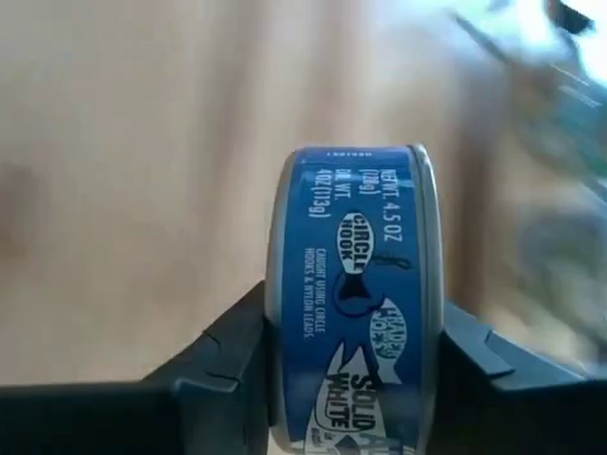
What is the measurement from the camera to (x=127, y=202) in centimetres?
15.3

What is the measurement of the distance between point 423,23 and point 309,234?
26.2cm

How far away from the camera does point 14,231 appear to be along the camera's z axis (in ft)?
0.425

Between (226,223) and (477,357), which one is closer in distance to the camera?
(477,357)

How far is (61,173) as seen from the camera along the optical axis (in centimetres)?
13.8

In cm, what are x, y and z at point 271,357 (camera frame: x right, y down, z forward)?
(-0.6, 2.5, 7.9)

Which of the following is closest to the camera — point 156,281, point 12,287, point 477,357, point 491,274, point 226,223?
point 477,357

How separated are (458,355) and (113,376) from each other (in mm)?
129

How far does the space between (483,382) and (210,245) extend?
133 millimetres

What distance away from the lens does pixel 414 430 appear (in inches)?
3.09

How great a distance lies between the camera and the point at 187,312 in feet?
0.552

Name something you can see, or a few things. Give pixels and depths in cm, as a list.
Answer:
- blue tin (352, 291): 7.8 cm

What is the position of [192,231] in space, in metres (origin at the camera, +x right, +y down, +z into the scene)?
(-0.046, 0.002, 0.170)

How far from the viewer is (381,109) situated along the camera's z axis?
253mm

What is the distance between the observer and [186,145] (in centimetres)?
16.9

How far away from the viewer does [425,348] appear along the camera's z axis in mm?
76

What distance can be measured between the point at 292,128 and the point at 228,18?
57 mm
